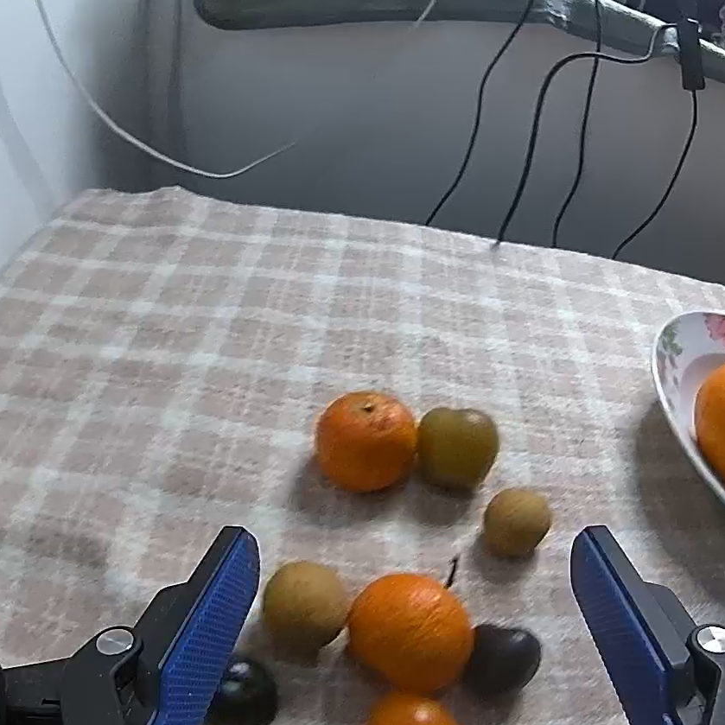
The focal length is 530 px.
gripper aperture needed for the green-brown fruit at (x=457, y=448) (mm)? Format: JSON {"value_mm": 32}
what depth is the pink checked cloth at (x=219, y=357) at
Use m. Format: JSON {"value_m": 0.237}
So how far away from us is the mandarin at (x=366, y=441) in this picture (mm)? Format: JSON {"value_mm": 187}
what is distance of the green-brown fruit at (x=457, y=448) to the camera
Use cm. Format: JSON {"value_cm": 19.8}
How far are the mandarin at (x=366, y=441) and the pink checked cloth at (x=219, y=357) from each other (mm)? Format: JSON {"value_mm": 96}
